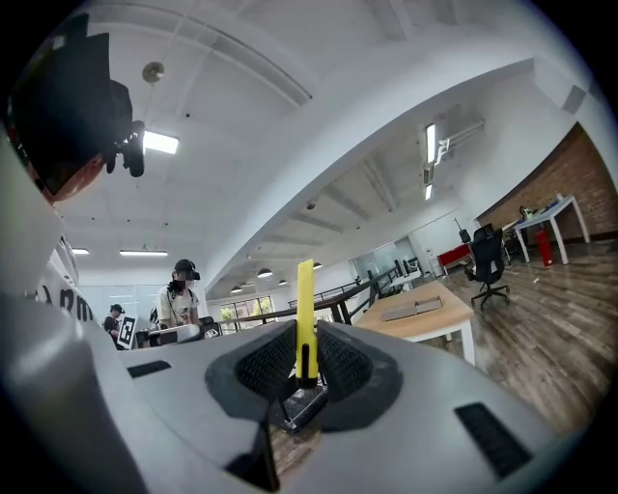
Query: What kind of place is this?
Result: A large indoor office or workshop
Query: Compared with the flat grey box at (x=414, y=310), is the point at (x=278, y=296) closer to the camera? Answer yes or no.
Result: No
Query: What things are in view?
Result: Gripper, yellow object, tables, chair, people, ceiling lights
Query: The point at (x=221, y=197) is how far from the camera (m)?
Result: 3.02 metres
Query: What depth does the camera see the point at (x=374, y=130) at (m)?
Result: 0.99 metres
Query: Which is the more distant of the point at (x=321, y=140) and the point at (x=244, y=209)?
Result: The point at (x=244, y=209)
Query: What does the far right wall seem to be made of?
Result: Brick
